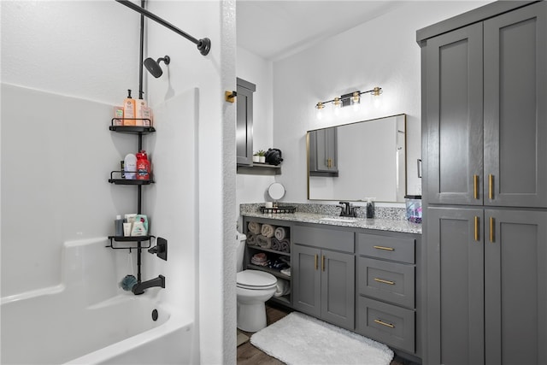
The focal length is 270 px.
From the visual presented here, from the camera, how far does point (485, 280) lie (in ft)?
4.82

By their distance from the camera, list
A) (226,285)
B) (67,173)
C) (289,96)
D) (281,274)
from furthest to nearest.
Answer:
(289,96) > (281,274) > (67,173) > (226,285)

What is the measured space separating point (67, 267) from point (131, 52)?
1.42 meters

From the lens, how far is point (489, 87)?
1456 millimetres

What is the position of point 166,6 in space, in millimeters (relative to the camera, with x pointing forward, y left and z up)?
(1654, 660, 1083)

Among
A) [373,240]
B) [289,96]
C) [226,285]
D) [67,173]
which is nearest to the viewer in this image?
[226,285]

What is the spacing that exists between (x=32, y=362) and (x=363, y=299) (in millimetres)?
2020

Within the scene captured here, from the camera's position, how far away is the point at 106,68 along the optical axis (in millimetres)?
1729

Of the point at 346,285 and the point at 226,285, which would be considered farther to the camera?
the point at 346,285

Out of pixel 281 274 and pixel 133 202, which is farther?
pixel 281 274

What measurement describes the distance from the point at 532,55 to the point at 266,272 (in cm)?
245

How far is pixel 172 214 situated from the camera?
153 cm

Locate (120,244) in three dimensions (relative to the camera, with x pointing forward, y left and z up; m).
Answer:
(1.73, 0.99, -0.40)

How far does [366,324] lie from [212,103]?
1.92m

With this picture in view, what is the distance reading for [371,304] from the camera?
79.5 inches

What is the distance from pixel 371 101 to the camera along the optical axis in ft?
8.69

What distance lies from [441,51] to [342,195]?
60.6 inches

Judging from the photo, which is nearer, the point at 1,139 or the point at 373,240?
the point at 1,139

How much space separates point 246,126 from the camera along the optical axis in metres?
2.82

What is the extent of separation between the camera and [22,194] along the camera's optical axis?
141 centimetres

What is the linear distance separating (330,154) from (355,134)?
342mm

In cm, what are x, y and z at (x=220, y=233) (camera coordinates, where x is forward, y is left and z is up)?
(126, 25, -24)

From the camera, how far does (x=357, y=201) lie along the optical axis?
8.86 ft
